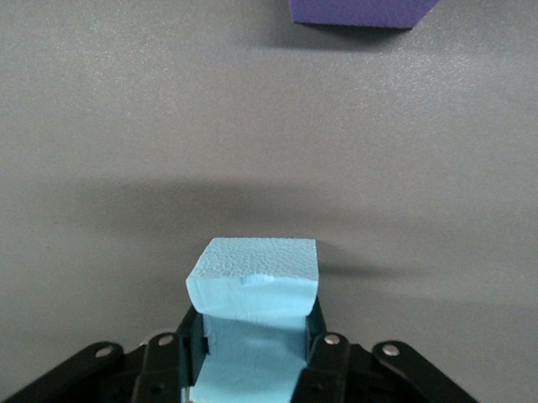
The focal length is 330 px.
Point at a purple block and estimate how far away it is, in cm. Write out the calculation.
Pixel: (363, 13)
Edges: (292, 14), (425, 14)
Span in the image = 425 - 292 = 133 px
Real span ≈ 6.2 cm
Depth = focal length × real span / span in the image = 330 × 6.2 / 133 = 15.4 cm
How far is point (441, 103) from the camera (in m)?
0.169
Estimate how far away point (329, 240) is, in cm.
18.9
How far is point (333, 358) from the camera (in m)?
0.105
